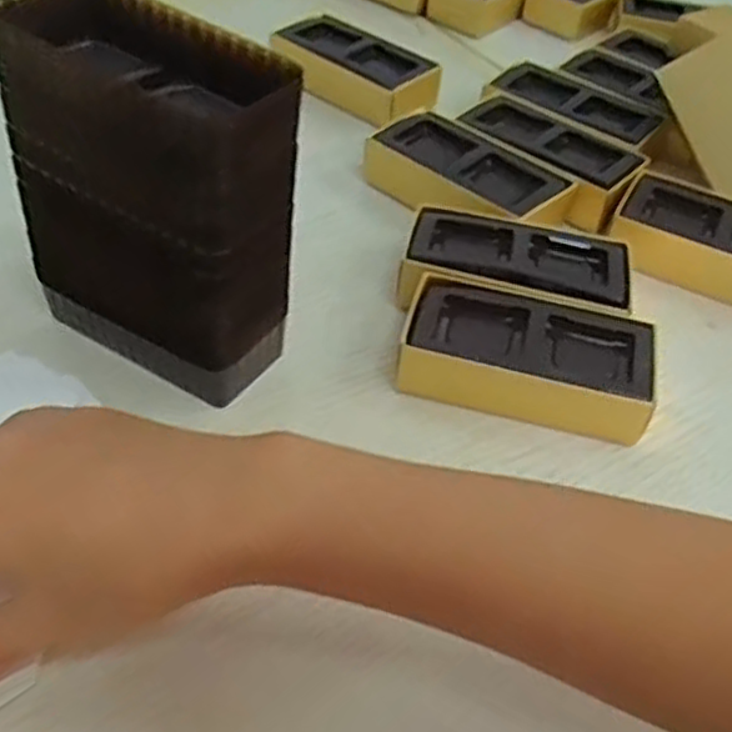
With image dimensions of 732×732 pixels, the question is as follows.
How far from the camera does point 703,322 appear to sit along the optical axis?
1.482 ft

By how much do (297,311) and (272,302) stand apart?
6.0 centimetres

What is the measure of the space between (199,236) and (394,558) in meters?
0.152

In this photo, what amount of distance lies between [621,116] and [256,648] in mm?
431

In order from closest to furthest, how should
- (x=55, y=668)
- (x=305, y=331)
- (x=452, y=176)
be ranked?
(x=55, y=668) < (x=305, y=331) < (x=452, y=176)

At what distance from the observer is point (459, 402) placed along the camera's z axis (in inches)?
15.41

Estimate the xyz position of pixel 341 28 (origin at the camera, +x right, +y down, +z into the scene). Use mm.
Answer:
(-18, -248, 614)

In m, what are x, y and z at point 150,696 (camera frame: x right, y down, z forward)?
(-0.074, 0.113, 0.290)

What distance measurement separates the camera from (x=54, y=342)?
406 mm

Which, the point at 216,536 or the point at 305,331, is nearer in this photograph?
the point at 216,536

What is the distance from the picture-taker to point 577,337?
39.2 cm

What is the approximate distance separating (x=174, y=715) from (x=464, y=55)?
22.26 inches

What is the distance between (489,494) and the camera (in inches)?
9.82

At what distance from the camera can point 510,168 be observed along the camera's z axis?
0.497 meters

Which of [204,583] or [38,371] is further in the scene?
[38,371]

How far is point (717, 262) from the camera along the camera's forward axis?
0.447m

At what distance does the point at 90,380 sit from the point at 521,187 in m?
0.266

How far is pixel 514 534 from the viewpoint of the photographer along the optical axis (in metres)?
0.238

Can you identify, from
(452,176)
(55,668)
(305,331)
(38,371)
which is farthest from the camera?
(452,176)

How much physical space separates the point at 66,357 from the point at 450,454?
187 millimetres

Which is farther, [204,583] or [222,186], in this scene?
[222,186]

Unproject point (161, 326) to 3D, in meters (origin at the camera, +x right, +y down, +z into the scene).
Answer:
(-0.088, -0.017, 0.364)

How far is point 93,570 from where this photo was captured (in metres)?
0.235
